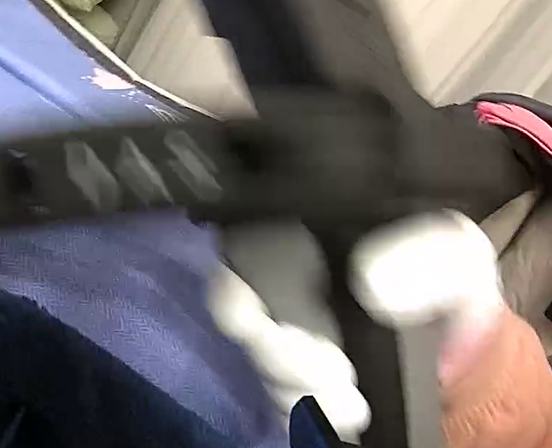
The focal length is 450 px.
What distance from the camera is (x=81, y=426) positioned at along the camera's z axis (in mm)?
97

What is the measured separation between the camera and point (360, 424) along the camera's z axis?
0.426ft

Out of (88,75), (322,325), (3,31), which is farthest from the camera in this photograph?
(88,75)

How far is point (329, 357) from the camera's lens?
0.411ft

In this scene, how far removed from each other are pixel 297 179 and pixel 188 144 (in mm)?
21

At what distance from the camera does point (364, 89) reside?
3.47 inches

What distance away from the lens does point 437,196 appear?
93 mm

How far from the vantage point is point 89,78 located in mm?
442

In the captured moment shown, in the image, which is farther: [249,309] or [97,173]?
[249,309]

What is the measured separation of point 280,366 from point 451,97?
39.03 inches

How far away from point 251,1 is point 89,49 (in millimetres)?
580

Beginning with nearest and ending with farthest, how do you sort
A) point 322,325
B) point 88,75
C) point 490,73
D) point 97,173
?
1. point 97,173
2. point 322,325
3. point 88,75
4. point 490,73

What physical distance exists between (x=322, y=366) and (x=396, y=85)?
0.08 m

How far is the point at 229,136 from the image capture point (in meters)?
0.08

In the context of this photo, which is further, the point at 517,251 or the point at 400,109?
the point at 517,251

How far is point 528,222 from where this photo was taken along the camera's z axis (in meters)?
0.48

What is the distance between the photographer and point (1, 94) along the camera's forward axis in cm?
25.5

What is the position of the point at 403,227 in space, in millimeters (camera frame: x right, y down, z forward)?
(29, 0, 100)

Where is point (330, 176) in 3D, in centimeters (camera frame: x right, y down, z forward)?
(1.0, -0.9, 8.4)

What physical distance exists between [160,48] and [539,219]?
3.098 feet

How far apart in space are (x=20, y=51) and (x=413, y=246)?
0.39 meters

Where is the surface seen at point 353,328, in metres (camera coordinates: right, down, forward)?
(0.023, 0.029, 0.124)

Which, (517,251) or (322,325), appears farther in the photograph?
(517,251)
